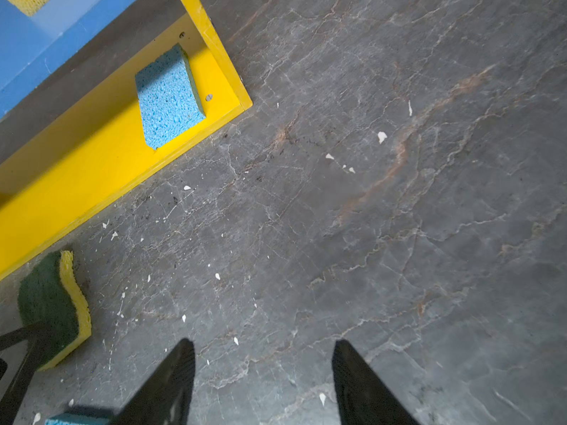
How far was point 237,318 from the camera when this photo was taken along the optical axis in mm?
214

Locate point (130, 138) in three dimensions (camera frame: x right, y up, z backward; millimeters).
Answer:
(-201, 90, -300)

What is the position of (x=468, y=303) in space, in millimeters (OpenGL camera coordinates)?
(128, -59, -176)

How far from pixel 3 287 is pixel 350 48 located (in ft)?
1.766

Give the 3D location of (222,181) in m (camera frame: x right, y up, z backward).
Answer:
(-0.068, 0.032, -0.259)

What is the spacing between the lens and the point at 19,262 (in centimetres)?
30.3

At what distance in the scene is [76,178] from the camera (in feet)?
1.018

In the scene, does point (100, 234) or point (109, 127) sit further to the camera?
point (109, 127)

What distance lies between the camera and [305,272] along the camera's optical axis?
0.210 meters

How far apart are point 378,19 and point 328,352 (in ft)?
1.004

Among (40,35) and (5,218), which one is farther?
(5,218)

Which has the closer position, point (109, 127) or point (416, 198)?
point (416, 198)

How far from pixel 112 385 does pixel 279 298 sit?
0.631 feet

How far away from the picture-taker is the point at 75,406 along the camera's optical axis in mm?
233

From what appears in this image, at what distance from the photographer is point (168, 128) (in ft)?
0.872

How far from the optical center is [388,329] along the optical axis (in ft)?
0.603

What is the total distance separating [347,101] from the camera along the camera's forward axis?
24.4 cm

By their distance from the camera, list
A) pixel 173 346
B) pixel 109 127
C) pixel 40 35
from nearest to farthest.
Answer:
1. pixel 40 35
2. pixel 173 346
3. pixel 109 127

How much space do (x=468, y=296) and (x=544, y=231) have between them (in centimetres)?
6.5

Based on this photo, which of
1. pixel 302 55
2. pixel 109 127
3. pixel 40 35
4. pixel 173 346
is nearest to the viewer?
pixel 40 35

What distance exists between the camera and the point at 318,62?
0.266 metres

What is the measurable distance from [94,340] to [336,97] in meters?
0.354

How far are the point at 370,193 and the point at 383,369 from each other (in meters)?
0.127
